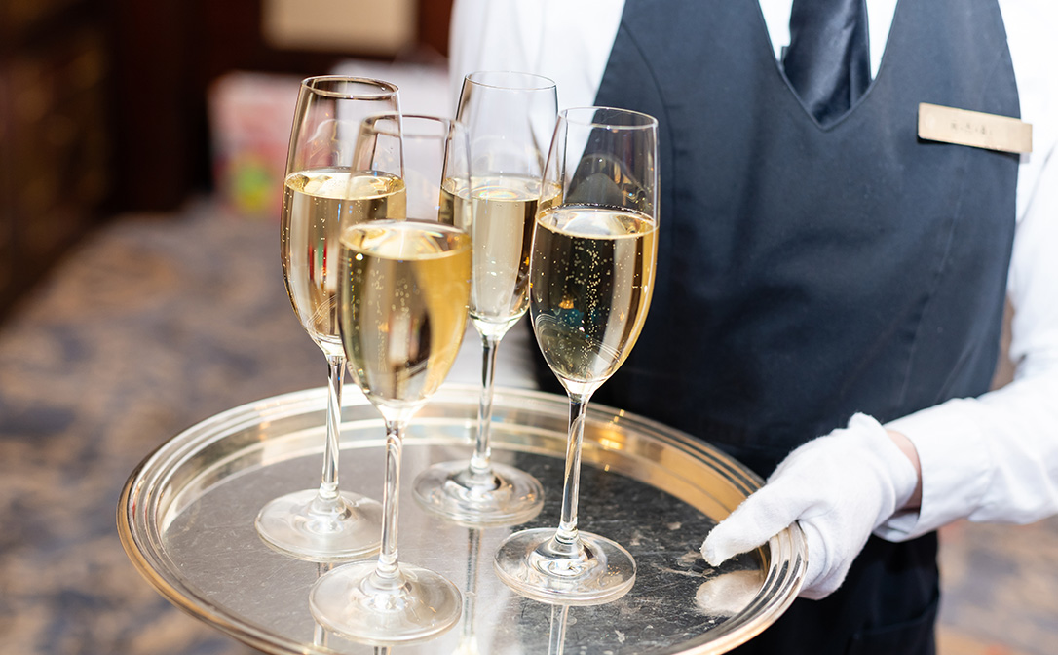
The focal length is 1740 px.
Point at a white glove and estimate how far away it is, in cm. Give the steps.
Pixel: (822, 503)
Edges: (712, 564), (902, 454)
Size in pixels = √((902 − 712)² + (564 − 454)²) = 220 px
Physical size ≈ 11.5 cm
Distance = focal length × physical size / size in pixels = 1740 × 11.5 / 220 = 91.0 cm
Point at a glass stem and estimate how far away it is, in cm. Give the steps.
Pixel: (391, 507)
Edges: (386, 588), (395, 420)
Size in pixels = √((395 − 386)² + (588 − 420)²) = 168 px
Physical size ≈ 7.9 cm
Distance = focal length × physical size / size in pixels = 1740 × 7.9 / 168 = 81.8 cm
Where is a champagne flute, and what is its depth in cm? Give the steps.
Pixel: (402, 359)
Edges: (381, 642), (419, 118)
Size in pixels = √((419 − 381)² + (642 − 118)²) = 525 px
Physical size ≈ 24.0 cm
Distance = focal length × physical size / size in pixels = 1740 × 24.0 / 525 = 79.5 cm
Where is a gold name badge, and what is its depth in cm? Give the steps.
Pixel: (973, 129)
Edges: (919, 119), (1032, 138)
Size in pixels = √((1032 − 919)² + (138 − 119)²) = 115 px
Physical size ≈ 6.9 cm
Distance = focal length × physical size / size in pixels = 1740 × 6.9 / 115 = 104.4 cm
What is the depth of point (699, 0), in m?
1.02
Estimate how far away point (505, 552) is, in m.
0.89
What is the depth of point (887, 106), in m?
1.03
